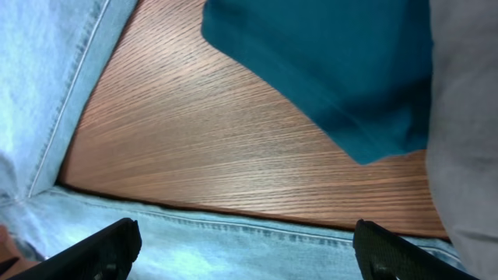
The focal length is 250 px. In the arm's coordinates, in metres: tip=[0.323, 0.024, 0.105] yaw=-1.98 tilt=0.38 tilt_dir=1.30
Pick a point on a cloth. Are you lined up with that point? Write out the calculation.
Cloth: at (338, 51)
Where the gripper would land: (304, 120)
Offset right in the picture ≈ 0.017 m
Offset up in the picture ≈ 0.052 m
Picture right, in the arm's axes = (cos(yaw), sin(yaw)) = (cos(-1.98), sin(-1.98)) = (-0.398, -0.917)
Picture up, in the arm's axes = (-sin(yaw), cos(yaw)) = (0.917, -0.398)
Move = offset right * picture right + offset up * picture up = 0.017 * (-0.398, -0.917) + 0.052 * (0.917, -0.398) = (0.041, -0.036) m
Goal = tip + move = (0.323, 0.024) + (0.041, -0.036) = (0.364, -0.012) m
Length of the move = sqrt(0.041^2 + (-0.036)^2) = 0.055 m
Lined up (within 0.02 m)? 0.055 >= 0.02, so no
